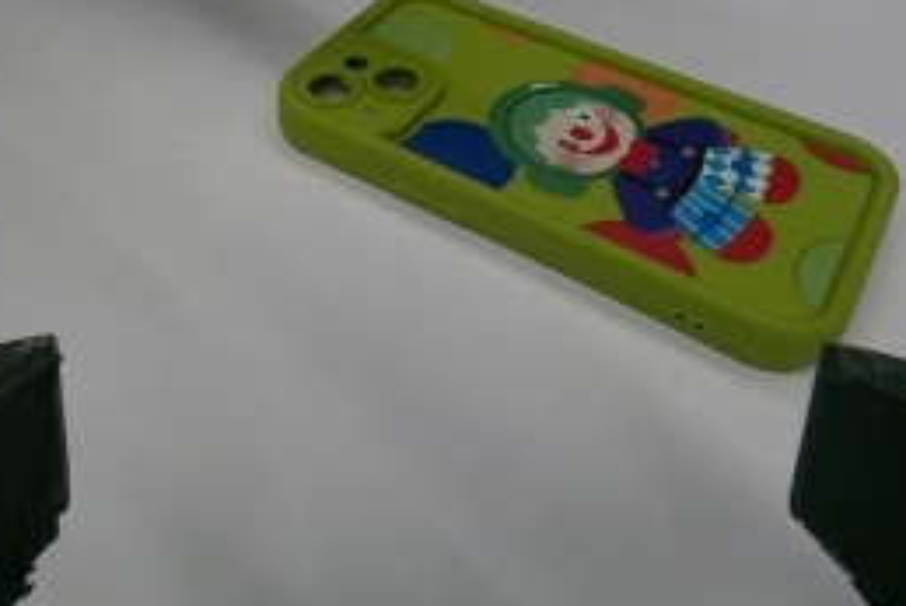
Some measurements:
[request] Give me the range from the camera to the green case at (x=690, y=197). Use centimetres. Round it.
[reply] 18 cm
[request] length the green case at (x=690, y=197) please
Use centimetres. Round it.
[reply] 15 cm
